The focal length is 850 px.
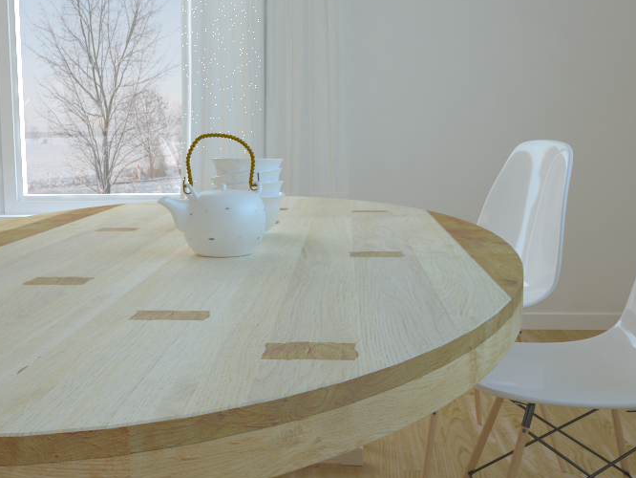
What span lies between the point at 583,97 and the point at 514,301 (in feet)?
9.87

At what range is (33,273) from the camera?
1280mm

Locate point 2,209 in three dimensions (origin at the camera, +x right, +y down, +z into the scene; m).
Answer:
(-1.57, -0.14, 4.13)

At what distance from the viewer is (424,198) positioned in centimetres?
396

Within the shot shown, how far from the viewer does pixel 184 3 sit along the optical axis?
12.7ft

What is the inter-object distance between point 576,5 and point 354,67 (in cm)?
101

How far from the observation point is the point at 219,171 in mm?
1719

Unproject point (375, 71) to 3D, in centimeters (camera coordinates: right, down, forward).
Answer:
(26, -77, 389)

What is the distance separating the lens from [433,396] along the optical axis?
0.85 metres

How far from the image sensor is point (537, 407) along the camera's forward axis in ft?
9.54

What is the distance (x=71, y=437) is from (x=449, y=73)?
11.4 ft

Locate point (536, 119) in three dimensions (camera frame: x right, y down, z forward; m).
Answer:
(0.99, -0.54, 3.90)

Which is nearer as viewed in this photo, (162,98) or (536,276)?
(536,276)

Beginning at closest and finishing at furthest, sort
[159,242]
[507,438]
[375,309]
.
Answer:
[375,309] → [159,242] → [507,438]

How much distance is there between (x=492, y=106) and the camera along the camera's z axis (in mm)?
3895

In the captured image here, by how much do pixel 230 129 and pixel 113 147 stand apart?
0.65 m

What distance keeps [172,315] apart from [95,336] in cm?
12

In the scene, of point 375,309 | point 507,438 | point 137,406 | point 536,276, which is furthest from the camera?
point 507,438

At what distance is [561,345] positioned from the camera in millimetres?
1863

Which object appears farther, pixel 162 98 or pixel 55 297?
pixel 162 98

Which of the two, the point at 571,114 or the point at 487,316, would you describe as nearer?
the point at 487,316

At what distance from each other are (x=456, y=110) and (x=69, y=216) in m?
2.23

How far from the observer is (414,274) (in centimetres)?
126
